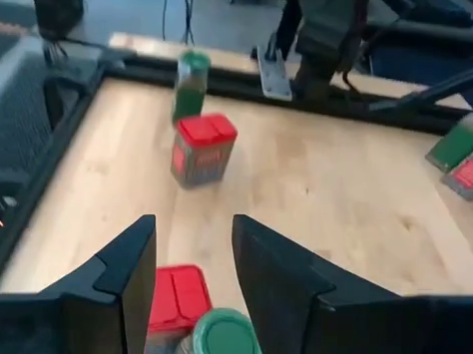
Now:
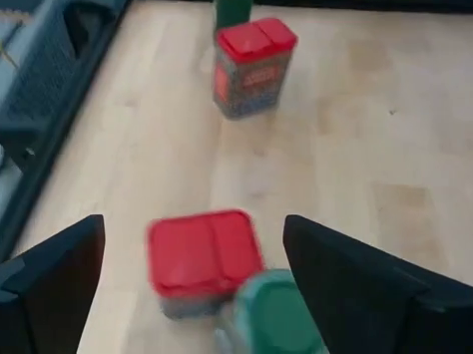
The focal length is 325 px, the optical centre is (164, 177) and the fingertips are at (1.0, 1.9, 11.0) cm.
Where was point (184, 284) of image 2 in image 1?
[151, 323]
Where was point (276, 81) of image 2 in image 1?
[221, 162]
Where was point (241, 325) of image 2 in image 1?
[198, 351]
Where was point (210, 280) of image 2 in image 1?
[171, 320]
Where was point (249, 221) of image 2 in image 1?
[201, 273]
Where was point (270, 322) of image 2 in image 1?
[219, 347]
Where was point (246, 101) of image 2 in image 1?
[198, 175]
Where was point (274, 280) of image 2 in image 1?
[221, 316]
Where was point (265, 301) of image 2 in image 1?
[215, 332]
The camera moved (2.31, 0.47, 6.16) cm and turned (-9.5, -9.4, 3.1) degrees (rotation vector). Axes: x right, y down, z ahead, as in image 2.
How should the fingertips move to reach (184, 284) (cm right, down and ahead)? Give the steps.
In image 1: (151, 323)
Lens distortion: small
With the camera's turn undone = (151, 323) rotated by (9.5, 9.4, -3.1) degrees = (210, 262)
Parallax in x = 210 - 184 = 26 px
Pixels from centre = 210 - 164 = 46 px
Depth = (focal length · move right - pixels from centre · move ahead) / parallax = (325 · 2.31 - 46 · 6.16) / 26 = (750.75 - 283.36) / 26 = 467.39 / 26 = 18.0 cm
Right of the camera = (x - centre x) · depth / focal length = (184 - 164) · 18.0 / 325 = 1.1 cm
Down from the camera = (y - centre y) · depth / focal length = (284 - 177) · 18.0 / 325 = 5.9 cm
Offset = (right, down, depth) - fingertips = (1.1, 5.9, 18.0) - (1.0, 1.9, 11.0) = (0.1, 4.0, 7.0) cm
Between the fingers? no
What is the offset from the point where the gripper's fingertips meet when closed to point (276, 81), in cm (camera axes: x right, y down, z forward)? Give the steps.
In image 1: (221, 162)
Lens distortion: small
With the camera's turn undone = (221, 162) rotated by (9.5, 9.4, -3.1) degrees = (278, 100)
Parallax in y = 100 - 81 = 19 px
Pixels from centre = 100 - 177 = -77 px
Depth = (focal length · move down - pixels from centre · move ahead) / parallax = (325 · 0.47 - (-77) · 6.16) / 19 = (152.75 - (-474.32)) / 19 = 627.07 / 19 = 33.0 cm
Right of the camera ≈ 11.5 cm
Down from the camera ≈ -9.9 cm
Offset = (right, down, depth) - fingertips = (11.5, -9.9, 33.0) - (1.0, 1.9, 11.0) = (10.5, -11.8, 22.0) cm
Between the fingers? no
